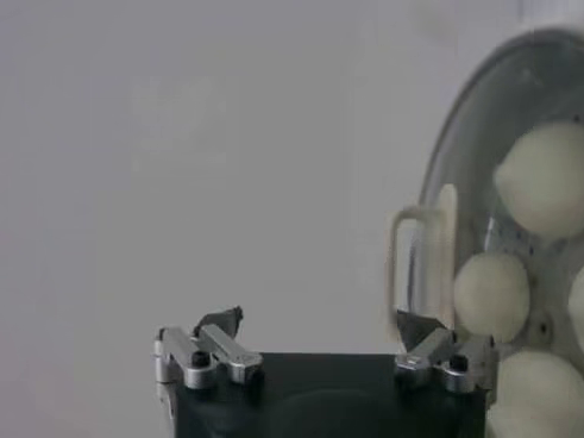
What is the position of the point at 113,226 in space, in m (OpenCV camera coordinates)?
(-0.278, 0.012, 0.616)

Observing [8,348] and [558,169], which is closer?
[558,169]

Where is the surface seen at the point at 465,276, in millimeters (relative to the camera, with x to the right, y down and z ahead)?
(151, 50, 335)

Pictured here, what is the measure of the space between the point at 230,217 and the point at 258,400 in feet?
1.62

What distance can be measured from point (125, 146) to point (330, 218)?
340 mm

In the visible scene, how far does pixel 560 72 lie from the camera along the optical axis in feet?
0.85

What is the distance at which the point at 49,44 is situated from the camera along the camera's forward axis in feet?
2.04

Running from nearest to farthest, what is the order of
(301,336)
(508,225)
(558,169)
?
(558,169), (508,225), (301,336)

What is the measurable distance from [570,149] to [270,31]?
483 mm

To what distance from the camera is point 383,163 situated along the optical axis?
23.92 inches

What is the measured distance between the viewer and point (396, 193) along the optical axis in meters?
0.60

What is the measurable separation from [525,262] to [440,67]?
0.40m

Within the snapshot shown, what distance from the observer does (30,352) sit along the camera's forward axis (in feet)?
2.01

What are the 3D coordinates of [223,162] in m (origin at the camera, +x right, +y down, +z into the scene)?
(-0.108, -0.089, 0.620)

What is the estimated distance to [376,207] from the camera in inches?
24.16

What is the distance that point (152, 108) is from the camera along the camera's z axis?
62.1 cm

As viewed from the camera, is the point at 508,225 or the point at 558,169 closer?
the point at 558,169

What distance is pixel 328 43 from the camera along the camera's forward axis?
60.9 centimetres

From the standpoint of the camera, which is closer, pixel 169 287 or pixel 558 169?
pixel 558 169

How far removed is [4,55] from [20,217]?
253 millimetres

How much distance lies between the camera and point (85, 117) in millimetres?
626

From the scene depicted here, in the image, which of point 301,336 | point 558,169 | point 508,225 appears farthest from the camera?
point 301,336

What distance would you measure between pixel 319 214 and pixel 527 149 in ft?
1.22
